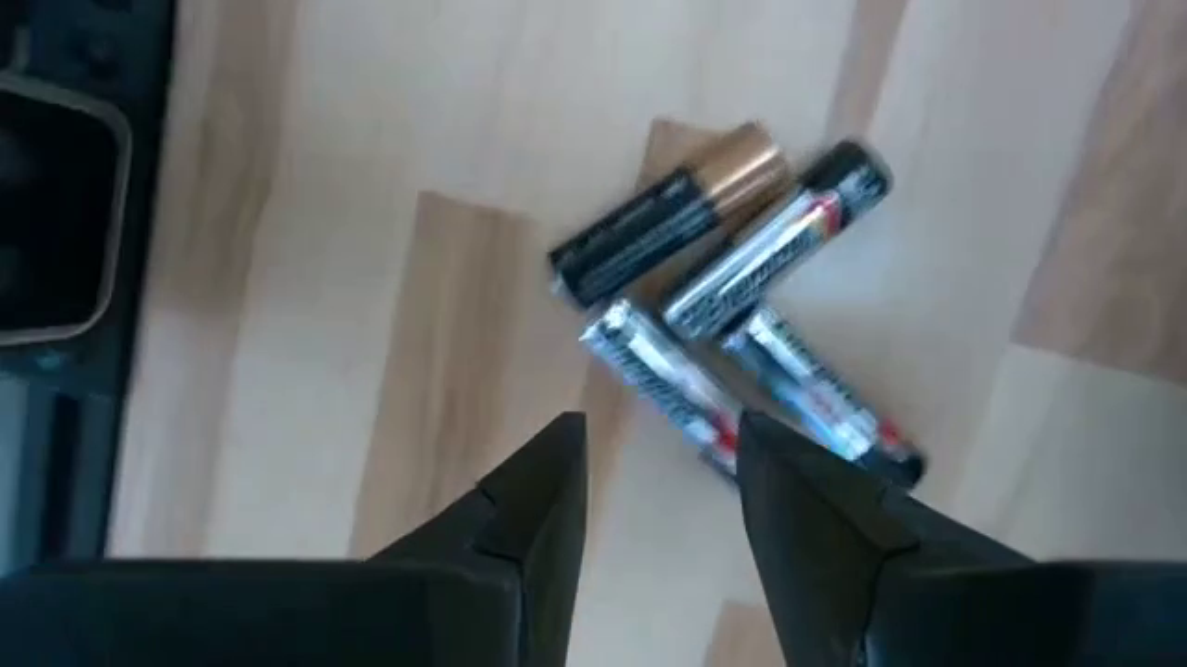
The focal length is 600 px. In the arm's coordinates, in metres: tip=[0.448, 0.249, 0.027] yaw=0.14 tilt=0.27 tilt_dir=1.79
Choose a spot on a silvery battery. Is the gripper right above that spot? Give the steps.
Silvery battery: at (624, 336)
Spot straight below the gripper: (648, 413)
Offset right in the image ≈ -0.005 m
Offset up in the image ≈ 0.019 m
Image right, in the arm's axes = (cos(yaw), sin(yaw)) = (cos(0.14), sin(0.14)) = (0.990, 0.140)
Image up, in the arm's axes = (-sin(yaw), cos(yaw)) = (-0.140, 0.990)
Move = offset right * image right + offset up * image up = -0.005 * (0.990, 0.140) + 0.019 * (-0.140, 0.990) = (-0.008, 0.018) m
New position = tip + move = (0.448, 0.249) + (-0.008, 0.018) = (0.440, 0.267) m
Length of the move = sqrt((-0.008)^2 + 0.018^2) = 0.01970 m
Lined up (within 0.02 m)? 0.01970 < 0.02, so yes
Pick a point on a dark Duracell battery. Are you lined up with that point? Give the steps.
Dark Duracell battery: at (735, 175)
Spot straight below the gripper: (648, 413)
Offset right in the image ≈ 0.016 m
Offset up in the image ≈ 0.050 m
Image right, in the arm's axes = (cos(yaw), sin(yaw)) = (cos(0.14), sin(0.14)) = (0.990, 0.140)
Image up, in the arm's axes = (-sin(yaw), cos(yaw)) = (-0.140, 0.990)
Move = offset right * image right + offset up * image up = 0.016 * (0.990, 0.140) + 0.050 * (-0.140, 0.990) = (0.009, 0.052) m
New position = tip + move = (0.448, 0.249) + (0.009, 0.052) = (0.457, 0.301) m
Length of the move = sqrt(0.009^2 + 0.052^2) = 0.053 m
Lined up (within 0.02 m)? 0.053 >= 0.02, so no
